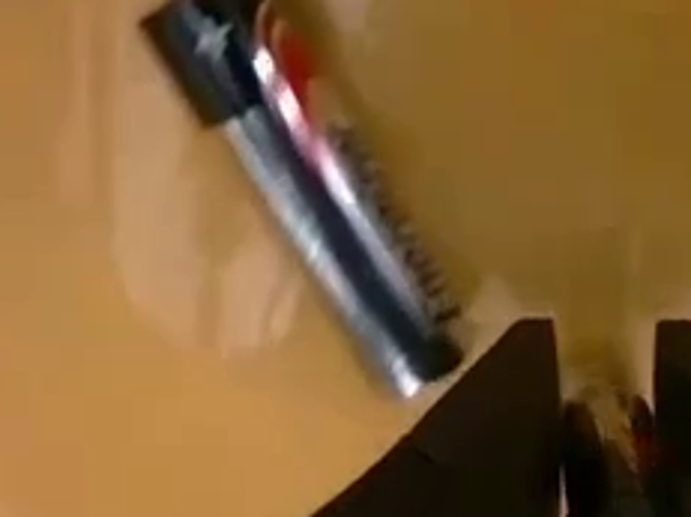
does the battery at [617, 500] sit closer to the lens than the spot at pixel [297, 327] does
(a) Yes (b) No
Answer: (a) Yes
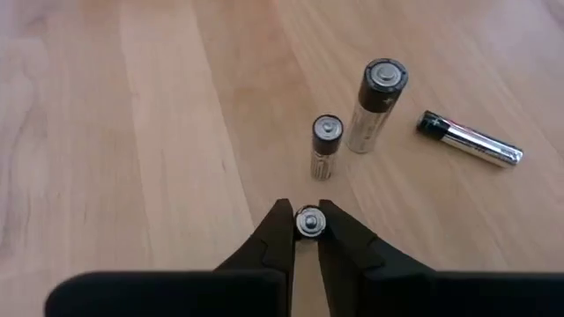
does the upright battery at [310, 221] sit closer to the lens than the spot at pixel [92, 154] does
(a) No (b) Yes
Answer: (b) Yes
